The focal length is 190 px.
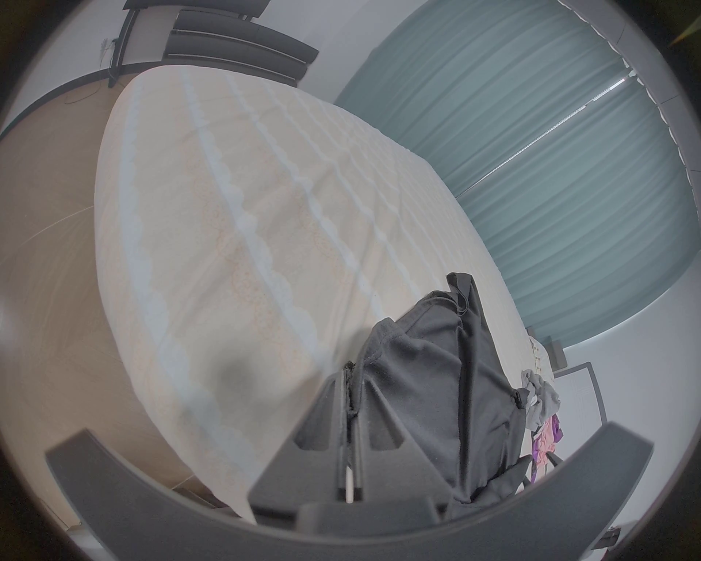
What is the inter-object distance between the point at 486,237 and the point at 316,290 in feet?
5.427

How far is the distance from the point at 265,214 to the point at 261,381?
121 mm

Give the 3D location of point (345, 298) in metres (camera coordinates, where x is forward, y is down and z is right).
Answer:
(0.156, 0.015, -0.003)

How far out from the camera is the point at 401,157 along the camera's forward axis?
1.935ft

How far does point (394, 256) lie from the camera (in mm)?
232

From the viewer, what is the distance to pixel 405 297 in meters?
0.209

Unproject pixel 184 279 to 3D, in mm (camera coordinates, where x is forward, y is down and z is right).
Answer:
(88, -1, -95)

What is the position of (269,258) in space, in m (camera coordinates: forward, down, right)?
(0.129, -0.016, -0.057)

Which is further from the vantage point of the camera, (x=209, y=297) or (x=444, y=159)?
(x=444, y=159)

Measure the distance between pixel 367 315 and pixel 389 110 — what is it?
200.3cm

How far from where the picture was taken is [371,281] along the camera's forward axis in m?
0.185

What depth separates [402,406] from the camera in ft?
0.428

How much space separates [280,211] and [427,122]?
1790 mm

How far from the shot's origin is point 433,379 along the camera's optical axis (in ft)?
0.547

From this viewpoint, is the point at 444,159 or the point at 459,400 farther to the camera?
the point at 444,159

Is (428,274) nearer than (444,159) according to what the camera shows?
Yes

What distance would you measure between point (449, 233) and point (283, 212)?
0.462 m

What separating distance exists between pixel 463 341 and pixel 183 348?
1.004ft

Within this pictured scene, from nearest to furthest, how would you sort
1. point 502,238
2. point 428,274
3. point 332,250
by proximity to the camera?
1. point 332,250
2. point 428,274
3. point 502,238

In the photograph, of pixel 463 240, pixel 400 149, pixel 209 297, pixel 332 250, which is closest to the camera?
pixel 209 297

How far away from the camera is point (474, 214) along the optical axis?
1296mm

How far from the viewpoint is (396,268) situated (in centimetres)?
22.3

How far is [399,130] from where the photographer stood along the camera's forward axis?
4.524ft
